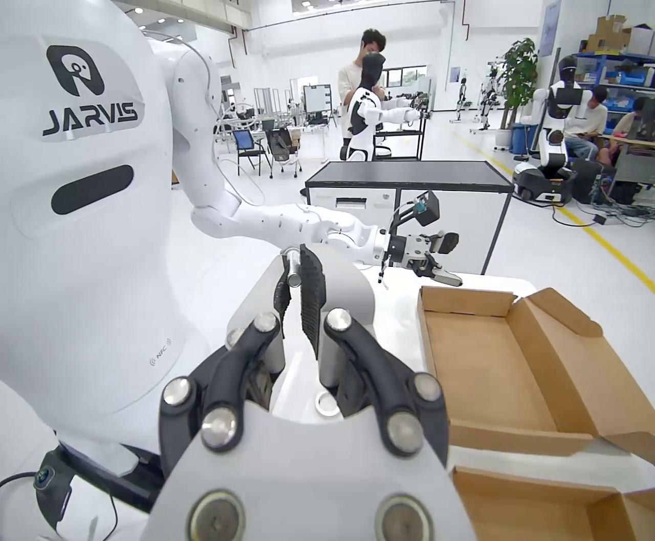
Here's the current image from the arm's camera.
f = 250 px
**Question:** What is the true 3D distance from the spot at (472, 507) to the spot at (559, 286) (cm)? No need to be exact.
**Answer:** 210 centimetres.

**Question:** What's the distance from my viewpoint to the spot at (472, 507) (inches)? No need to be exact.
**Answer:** 12 inches.

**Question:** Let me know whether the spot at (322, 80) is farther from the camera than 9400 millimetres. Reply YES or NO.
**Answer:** NO.

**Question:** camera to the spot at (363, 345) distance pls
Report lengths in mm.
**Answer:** 79 millimetres.

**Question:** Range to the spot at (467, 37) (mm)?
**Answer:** 4008 millimetres.

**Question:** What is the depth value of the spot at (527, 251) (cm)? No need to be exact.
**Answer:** 209 centimetres.

